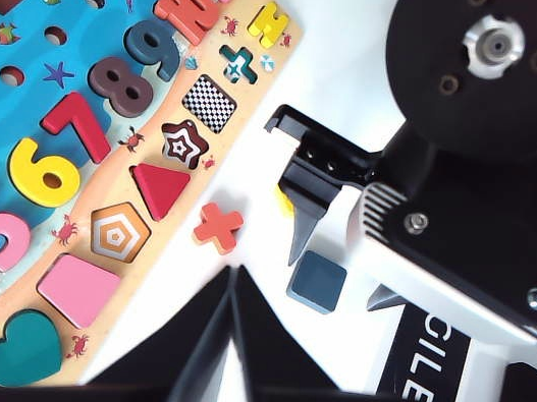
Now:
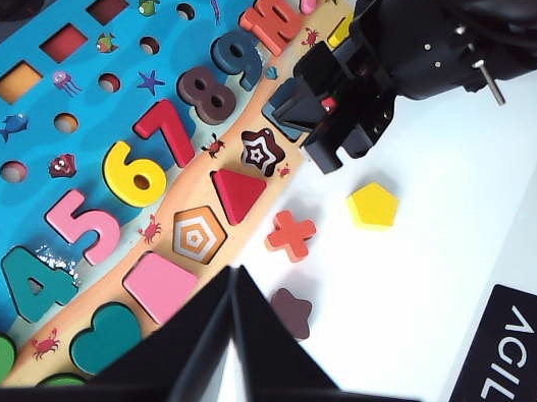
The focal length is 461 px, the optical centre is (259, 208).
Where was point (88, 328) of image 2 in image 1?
[0, 339]
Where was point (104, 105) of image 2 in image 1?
[7, 100]
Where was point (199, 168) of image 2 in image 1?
[116, 163]
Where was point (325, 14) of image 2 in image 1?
[244, 3]
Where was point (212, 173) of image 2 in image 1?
[131, 168]
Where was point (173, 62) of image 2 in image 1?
[83, 53]
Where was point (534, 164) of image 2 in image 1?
hidden
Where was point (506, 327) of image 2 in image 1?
hidden
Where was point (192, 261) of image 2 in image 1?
[113, 260]
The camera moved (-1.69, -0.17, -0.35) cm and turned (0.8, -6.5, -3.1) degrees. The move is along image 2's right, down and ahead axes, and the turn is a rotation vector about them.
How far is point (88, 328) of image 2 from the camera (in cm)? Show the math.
Match in image 1: (0, 339)
Lens distortion: small
Corrected for the turn = (0, 339) rotated by (-0.8, 6.5, 3.1) degrees = (58, 326)
Parallax in x = 58 − 88 = -30 px
Pixels from centre = 58 − 259 = -201 px
Depth = (focal length × move right − pixels from centre × move ahead) ÷ parallax = (461 × (-1.69) − (-201) × (-0.35)) ÷ (-30) = (-779.09 − 70.35) ÷ (-30) = -849.44 ÷ (-30) = 28.3 cm
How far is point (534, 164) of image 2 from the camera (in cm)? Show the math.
Match in image 1: hidden, so can't triangulate
Depth ≈ 48.8 cm
